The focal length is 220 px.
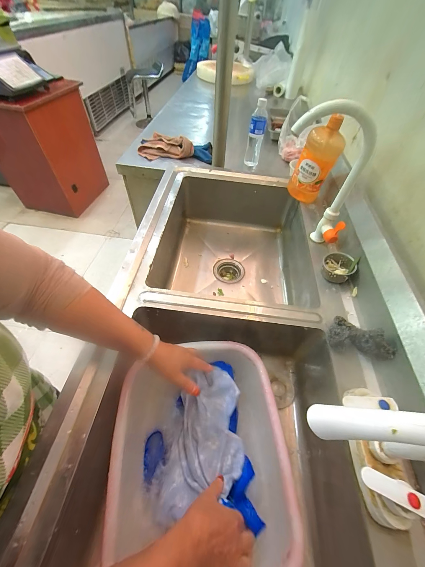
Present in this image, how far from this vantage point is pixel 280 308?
497 millimetres

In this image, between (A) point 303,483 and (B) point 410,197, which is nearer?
(A) point 303,483

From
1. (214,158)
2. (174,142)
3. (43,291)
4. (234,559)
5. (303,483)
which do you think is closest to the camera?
(43,291)

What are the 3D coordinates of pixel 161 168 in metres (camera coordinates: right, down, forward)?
(-0.210, -0.474, 0.923)

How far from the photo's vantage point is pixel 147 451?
47.0 centimetres

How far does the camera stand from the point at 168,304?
48.8 cm

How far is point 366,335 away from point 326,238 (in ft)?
0.898

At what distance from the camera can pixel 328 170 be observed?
652 millimetres

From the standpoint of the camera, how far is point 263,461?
472 millimetres

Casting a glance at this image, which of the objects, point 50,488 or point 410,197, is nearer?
point 50,488

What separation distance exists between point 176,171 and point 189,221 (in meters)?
0.195

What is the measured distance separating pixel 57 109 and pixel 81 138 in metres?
0.205

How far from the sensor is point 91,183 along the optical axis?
6.545 ft

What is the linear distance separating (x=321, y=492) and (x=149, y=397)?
39.2 cm

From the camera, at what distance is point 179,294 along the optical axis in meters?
0.503

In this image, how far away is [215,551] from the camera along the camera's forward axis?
12.12 inches

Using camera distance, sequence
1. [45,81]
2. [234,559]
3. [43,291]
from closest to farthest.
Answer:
[43,291] → [234,559] → [45,81]

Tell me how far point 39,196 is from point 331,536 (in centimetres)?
222.1

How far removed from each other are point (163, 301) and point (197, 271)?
33.9cm

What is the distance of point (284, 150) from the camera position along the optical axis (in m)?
1.030

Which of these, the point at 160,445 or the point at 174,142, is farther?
the point at 174,142

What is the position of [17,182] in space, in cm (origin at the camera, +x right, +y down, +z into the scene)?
(-136.5, -70.6, 156.8)

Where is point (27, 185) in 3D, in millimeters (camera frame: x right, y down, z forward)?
(-1313, -692, 1584)
